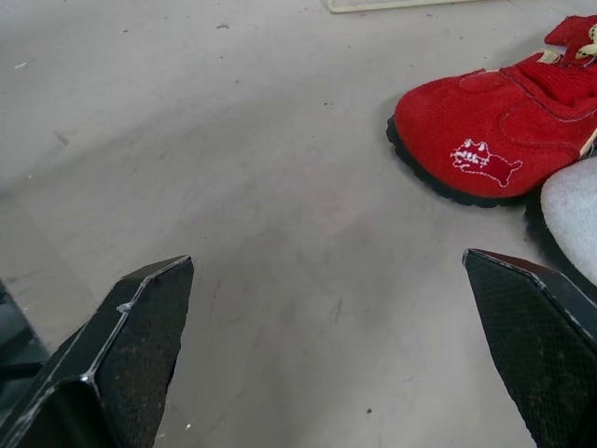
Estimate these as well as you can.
**Question:** Depth estimate for the point at x=533, y=264, please.
**Answer:** ~7.9 centimetres

**Question:** Depth estimate for the point at x=374, y=20, please.
**Answer:** ~23.2 centimetres

**Question:** Depth estimate for the point at x=471, y=69, please.
**Answer:** ~21.5 centimetres

**Question:** Depth estimate for the point at x=477, y=207, please.
**Answer:** ~16.4 centimetres

**Question:** Depth estimate for the point at x=367, y=393, please.
**Answer:** ~12.3 centimetres

**Question:** Depth estimate for the point at x=144, y=367, please.
**Answer:** ~7.0 centimetres

**Question:** How far is the point at x=367, y=393 from the point at x=374, y=20?
**Answer:** ~22.0 centimetres

**Question:** distance from camera to the point at x=492, y=193?
**Answer:** ~16.1 centimetres

